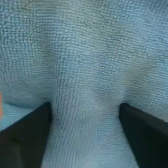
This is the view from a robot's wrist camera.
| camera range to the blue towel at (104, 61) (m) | 0.09 |
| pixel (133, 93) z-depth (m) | 0.10 |
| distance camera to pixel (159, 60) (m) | 0.09 |
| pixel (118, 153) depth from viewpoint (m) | 0.12 |
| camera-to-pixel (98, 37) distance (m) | 0.08 |
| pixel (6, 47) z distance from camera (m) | 0.08 |
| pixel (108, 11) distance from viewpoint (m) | 0.08 |
